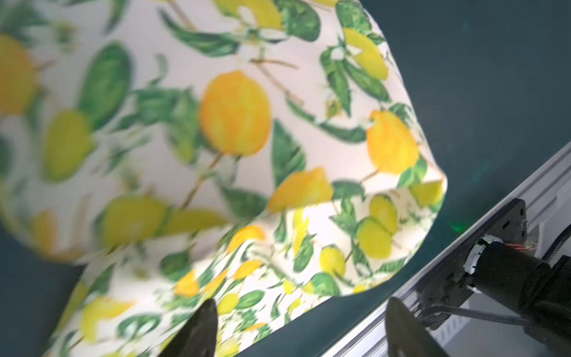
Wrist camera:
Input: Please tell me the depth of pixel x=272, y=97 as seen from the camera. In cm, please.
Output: 8.5 centimeters.
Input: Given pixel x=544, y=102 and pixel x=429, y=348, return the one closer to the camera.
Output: Pixel x=429, y=348.
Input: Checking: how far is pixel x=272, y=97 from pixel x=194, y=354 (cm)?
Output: 7.6 centimeters.
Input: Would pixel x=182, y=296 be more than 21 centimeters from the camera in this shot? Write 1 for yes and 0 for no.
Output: 0
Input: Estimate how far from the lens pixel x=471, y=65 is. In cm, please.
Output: 25.0 centimeters.
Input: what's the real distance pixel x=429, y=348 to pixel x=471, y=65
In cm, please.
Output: 27.9 centimeters.
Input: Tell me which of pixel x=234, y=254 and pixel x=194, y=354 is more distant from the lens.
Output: Pixel x=234, y=254.
